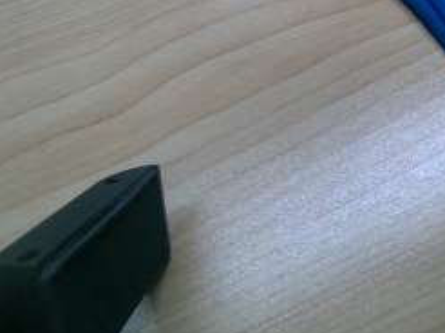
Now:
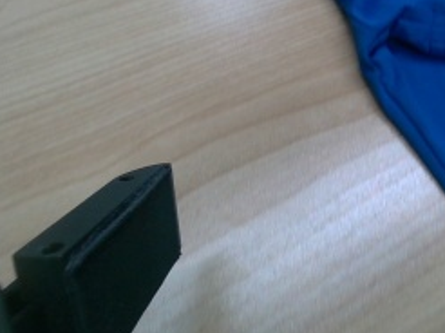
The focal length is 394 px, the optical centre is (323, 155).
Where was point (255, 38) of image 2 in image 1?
out of view
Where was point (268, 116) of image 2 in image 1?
[271, 1]
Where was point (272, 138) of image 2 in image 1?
[273, 22]
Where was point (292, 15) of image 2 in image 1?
out of view
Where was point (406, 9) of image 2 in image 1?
out of view
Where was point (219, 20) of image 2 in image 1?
out of view
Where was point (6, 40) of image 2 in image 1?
out of view
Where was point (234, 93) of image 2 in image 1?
out of view
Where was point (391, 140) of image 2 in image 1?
[408, 27]
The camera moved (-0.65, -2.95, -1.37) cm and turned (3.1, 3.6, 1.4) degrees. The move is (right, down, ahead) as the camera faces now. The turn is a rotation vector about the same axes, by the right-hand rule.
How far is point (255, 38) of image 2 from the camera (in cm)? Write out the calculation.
In image 1: out of view, so can't triangulate
Depth by eye ≈ 16.6 cm
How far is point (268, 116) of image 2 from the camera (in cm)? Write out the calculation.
In image 1: (271, 1)
Lens distortion: small
With the camera's turn undone = (271, 1) rotated by (-3.1, -3.6, -1.4) degrees = (243, 25)
Parallax in y = 25 - 116 = -91 px
Pixels from centre = 25 - 155 = -130 px
Depth = (focal length · move down - pixels from centre · move ahead) / parallax = (394 · (-2.95) - (-130) · (-1.37)) / (-91) = (-1162.3 - 178.1) / (-91) = -1340.4 / (-91) = 14.7 cm
